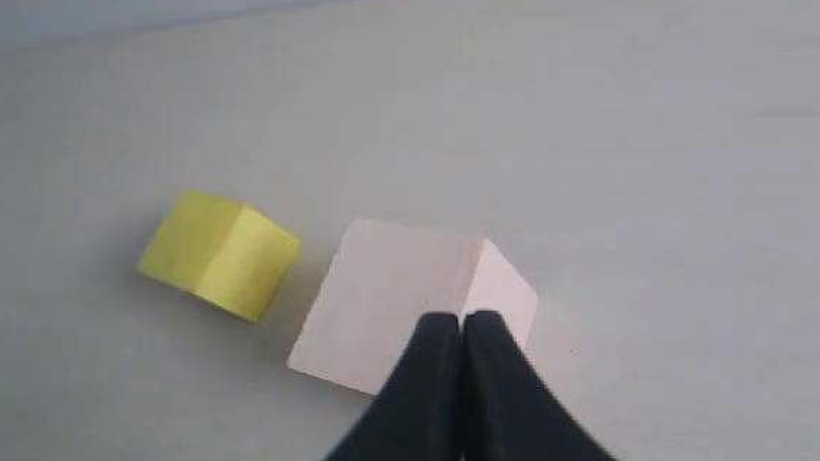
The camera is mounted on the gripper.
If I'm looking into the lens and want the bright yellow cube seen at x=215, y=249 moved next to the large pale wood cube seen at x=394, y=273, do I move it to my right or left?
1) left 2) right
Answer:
1)
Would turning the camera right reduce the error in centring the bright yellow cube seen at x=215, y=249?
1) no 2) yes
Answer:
1)
